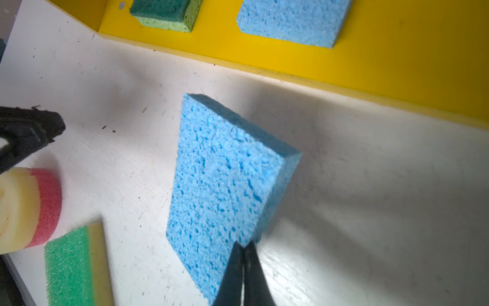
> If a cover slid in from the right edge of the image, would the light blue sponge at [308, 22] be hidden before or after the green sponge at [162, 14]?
Before
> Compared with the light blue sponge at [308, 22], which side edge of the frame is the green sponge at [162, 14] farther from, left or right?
Right
